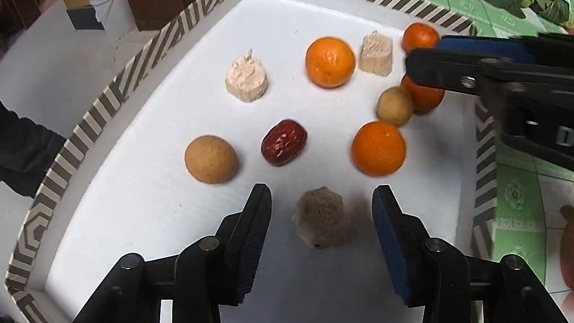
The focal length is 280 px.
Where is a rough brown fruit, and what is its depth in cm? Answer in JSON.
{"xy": [319, 221], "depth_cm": 12.3}
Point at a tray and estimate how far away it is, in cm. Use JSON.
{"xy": [136, 76], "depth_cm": 14.9}
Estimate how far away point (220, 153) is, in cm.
13.2
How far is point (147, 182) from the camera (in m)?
0.139
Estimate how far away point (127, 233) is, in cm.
12.0
